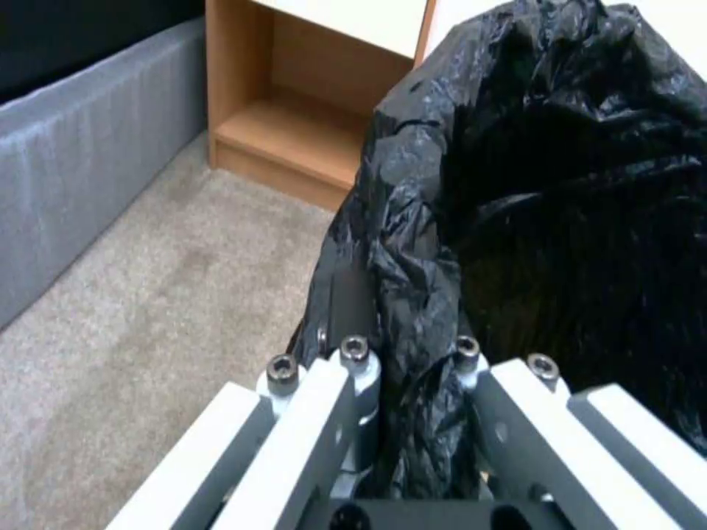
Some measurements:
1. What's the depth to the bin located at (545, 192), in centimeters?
20.0 cm
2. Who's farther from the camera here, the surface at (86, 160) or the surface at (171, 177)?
The surface at (171, 177)
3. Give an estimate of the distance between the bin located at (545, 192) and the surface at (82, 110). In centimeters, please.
57.9 cm
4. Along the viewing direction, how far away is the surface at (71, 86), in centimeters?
48.6 cm
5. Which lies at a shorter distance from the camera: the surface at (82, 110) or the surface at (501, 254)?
The surface at (501, 254)
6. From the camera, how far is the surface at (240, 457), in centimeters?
7.5 cm
